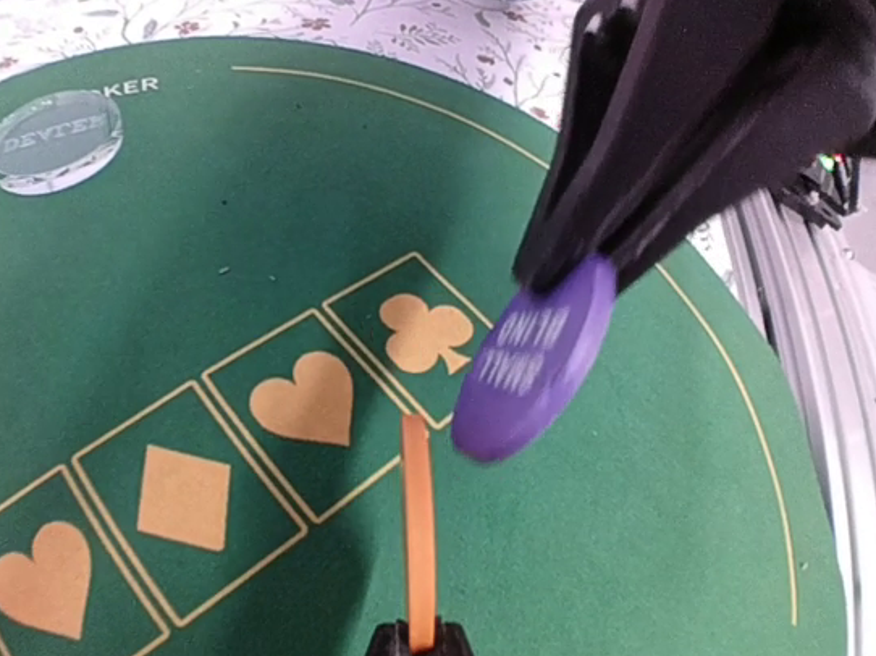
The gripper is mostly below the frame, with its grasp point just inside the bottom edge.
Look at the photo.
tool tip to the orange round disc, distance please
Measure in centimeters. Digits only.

2.9

